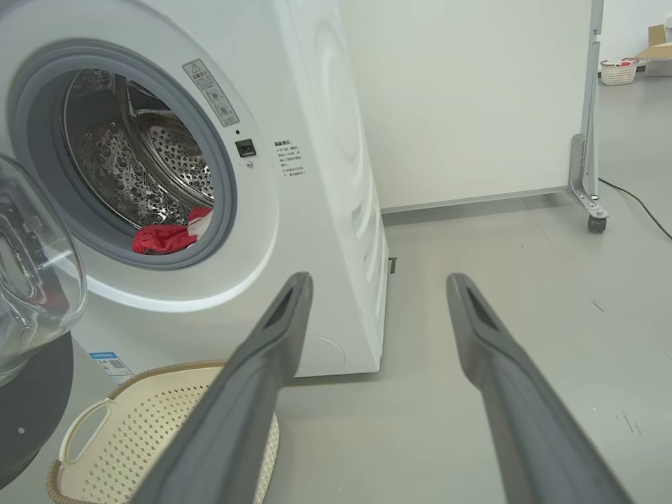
1. Pixel (x=108, y=59) closer than 30 centimeters to the lens? (Y/N)
N
2. From the camera's viewpoint, is pixel (x=345, y=311) closer in than pixel (x=463, y=477)? (Y/N)
N
3. How far away does pixel (x=441, y=421) sit from the point where this was shot, in centimeters?
Somewhere near 42.6 centimeters.
4. Between pixel (x=345, y=311) and pixel (x=463, y=477), how far is it, in centimeters?
~24.8 centimeters
5. Please report the distance between the lens and pixel (x=306, y=39). Report lengths in centimeters.
Its depth is about 42.0 centimeters.
